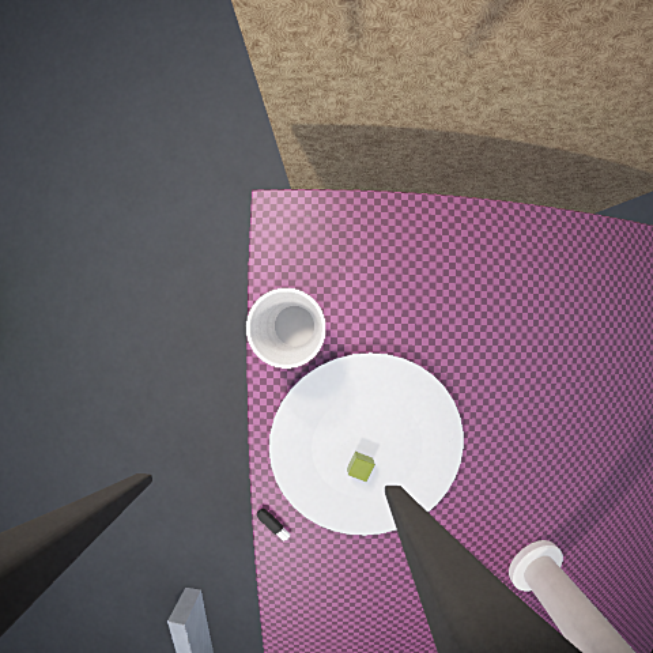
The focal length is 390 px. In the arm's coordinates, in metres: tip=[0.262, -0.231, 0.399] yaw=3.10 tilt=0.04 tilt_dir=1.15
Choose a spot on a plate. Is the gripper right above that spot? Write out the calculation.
Plate: pixel (373, 425)
Where the gripper would land: (311, 366)
Error right in the image: about 0.078 m
Error up in the image: about -0.073 m
Image right, in the arm's axes = (cos(yaw), sin(yaw)) = (cos(3.10), sin(3.10)) = (-0.999, 0.042)
Image up, in the arm's axes = (-sin(yaw), cos(yaw)) = (-0.042, -0.999)
Move = error right * image right + error up * image up = 0.078 * (-0.999, 0.042) + (-0.073) * (-0.042, -0.999) = (-0.075, 0.076) m
Goal = tip + move = (0.262, -0.231) + (-0.075, 0.076) = (0.187, -0.155) m
Distance to move = sqrt((-0.075)^2 + 0.076^2) = 0.107 m
Lined up (within 0.02 m)? 0.107 >= 0.02, so no
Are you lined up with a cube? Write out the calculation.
Cube: pixel (361, 467)
Where the gripper would land: (311, 366)
Error right in the image: about 0.062 m
Error up in the image: about -0.120 m
Image right, in the arm's axes = (cos(yaw), sin(yaw)) = (cos(3.10), sin(3.10)) = (-0.999, 0.042)
Image up, in the arm's axes = (-sin(yaw), cos(yaw)) = (-0.042, -0.999)
Move = error right * image right + error up * image up = 0.062 * (-0.999, 0.042) + (-0.120) * (-0.042, -0.999) = (-0.057, 0.122) m
Goal = tip + move = (0.262, -0.231) + (-0.057, 0.122) = (0.205, -0.109) m
Distance to move = sqrt((-0.057)^2 + 0.122^2) = 0.135 m
Lined up (within 0.02 m)? 0.135 >= 0.02, so no
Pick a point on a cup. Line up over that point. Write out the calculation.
Cup: pixel (286, 328)
Where the gripper would land: (311, 366)
Error right in the image: about -0.030 m
Error up in the image: about 0.047 m
Image right, in the arm's axes = (cos(yaw), sin(yaw)) = (cos(3.10), sin(3.10)) = (-0.999, 0.042)
Image up, in the arm's axes = (-sin(yaw), cos(yaw)) = (-0.042, -0.999)
Move = error right * image right + error up * image up = -0.030 * (-0.999, 0.042) + 0.047 * (-0.042, -0.999) = (0.028, -0.048) m
Goal = tip + move = (0.262, -0.231) + (0.028, -0.048) = (0.290, -0.279) m
Distance to move = sqrt(0.028^2 + (-0.048)^2) = 0.056 m
Lined up before moving (within 0.02 m)? 0.056 >= 0.02, so no
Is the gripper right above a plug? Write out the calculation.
Plug: pixel (272, 524)
Where the gripper would land: (311, 366)
Error right in the image: about -0.051 m
Error up in the image: about -0.212 m
Image right, in the arm's axes = (cos(yaw), sin(yaw)) = (cos(3.10), sin(3.10)) = (-0.999, 0.042)
Image up, in the arm's axes = (-sin(yaw), cos(yaw)) = (-0.042, -0.999)
Move = error right * image right + error up * image up = -0.051 * (-0.999, 0.042) + (-0.212) * (-0.042, -0.999) = (0.060, 0.210) m
Goal = tip + move = (0.262, -0.231) + (0.060, 0.210) = (0.322, -0.021) m
Distance to move = sqrt(0.060^2 + 0.210^2) = 0.218 m
Lined up (within 0.02 m)? 0.218 >= 0.02, so no
